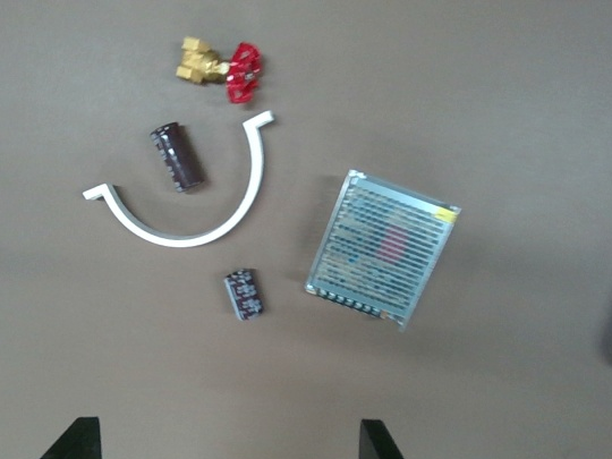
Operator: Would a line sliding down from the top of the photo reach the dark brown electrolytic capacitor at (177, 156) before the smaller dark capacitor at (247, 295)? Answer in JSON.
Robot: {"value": "yes"}
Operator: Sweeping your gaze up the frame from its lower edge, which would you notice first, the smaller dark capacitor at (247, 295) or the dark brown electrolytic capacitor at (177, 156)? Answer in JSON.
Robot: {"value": "the smaller dark capacitor"}
